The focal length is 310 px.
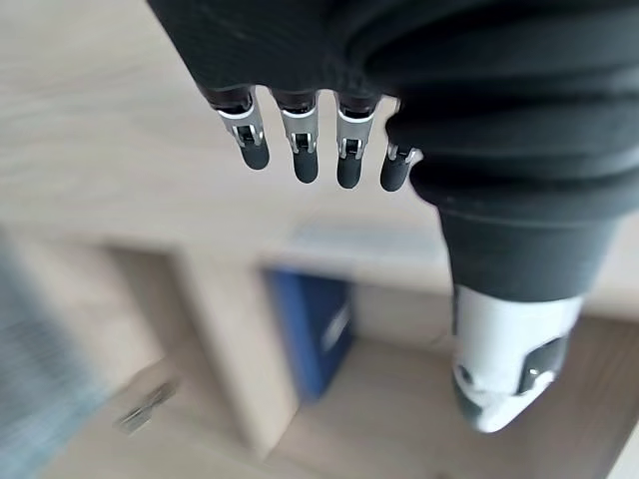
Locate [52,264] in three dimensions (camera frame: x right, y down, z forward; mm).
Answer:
(-497, 14, 569)

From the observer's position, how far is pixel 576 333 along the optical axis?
0.30 metres

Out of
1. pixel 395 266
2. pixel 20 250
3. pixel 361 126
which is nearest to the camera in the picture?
pixel 361 126

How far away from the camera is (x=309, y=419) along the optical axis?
560 mm

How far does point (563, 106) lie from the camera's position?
0.143 ft

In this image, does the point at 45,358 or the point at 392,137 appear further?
the point at 45,358

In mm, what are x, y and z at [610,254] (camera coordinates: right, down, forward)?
(176, -2, 196)

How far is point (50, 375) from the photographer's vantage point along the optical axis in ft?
2.08

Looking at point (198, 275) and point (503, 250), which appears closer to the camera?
point (503, 250)

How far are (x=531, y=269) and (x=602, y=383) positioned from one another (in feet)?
0.94

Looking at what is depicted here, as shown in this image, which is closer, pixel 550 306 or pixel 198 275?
pixel 550 306

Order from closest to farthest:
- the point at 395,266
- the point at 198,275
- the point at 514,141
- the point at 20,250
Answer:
the point at 514,141
the point at 395,266
the point at 198,275
the point at 20,250

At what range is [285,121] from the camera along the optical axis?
0.15 metres

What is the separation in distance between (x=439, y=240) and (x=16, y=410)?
822 mm

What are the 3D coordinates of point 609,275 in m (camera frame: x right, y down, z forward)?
(0.179, 0.012, 0.199)

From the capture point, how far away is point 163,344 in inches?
29.52

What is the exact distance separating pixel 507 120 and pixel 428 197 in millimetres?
21

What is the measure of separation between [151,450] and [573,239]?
2.275 feet

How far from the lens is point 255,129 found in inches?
5.73

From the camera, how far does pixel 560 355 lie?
0.07 metres

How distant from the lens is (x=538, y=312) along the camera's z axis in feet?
0.21

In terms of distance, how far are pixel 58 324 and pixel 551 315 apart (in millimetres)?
772

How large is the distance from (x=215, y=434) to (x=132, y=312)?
335 millimetres
